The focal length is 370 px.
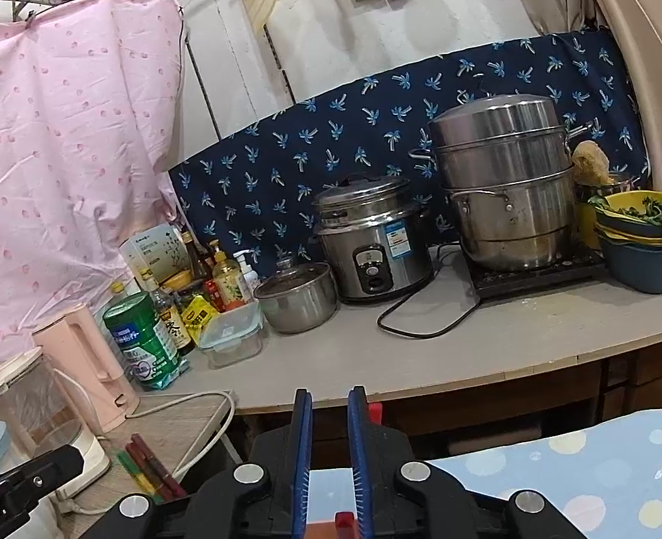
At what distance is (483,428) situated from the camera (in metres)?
0.65

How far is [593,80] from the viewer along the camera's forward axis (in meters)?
0.71

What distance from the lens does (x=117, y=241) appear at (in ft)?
3.19

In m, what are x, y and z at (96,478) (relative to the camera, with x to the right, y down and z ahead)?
(-0.378, 0.321, 0.437)

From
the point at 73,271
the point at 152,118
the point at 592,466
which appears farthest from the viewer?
the point at 152,118

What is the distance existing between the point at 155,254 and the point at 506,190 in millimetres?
960

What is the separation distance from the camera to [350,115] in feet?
3.16

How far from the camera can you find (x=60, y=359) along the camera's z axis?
53.3 centimetres

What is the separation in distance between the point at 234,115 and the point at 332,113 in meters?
0.38

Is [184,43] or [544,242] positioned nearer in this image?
[544,242]

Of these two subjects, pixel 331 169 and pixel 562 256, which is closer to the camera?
pixel 562 256

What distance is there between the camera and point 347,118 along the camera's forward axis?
97.1cm

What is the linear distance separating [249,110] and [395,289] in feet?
2.53

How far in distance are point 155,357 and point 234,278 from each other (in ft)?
1.11

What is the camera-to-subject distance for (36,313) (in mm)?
624

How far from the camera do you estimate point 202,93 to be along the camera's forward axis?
1139mm

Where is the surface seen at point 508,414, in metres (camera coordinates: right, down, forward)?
(0.339, 0.268, 0.610)

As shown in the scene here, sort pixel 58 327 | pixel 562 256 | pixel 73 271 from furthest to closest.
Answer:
pixel 73 271 > pixel 562 256 > pixel 58 327

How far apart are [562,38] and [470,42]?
286 millimetres

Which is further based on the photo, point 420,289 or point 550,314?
point 420,289

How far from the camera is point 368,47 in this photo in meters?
0.99

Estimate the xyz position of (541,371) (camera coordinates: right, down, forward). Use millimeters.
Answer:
(304, 138, 458)

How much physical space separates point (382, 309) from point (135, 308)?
542 mm
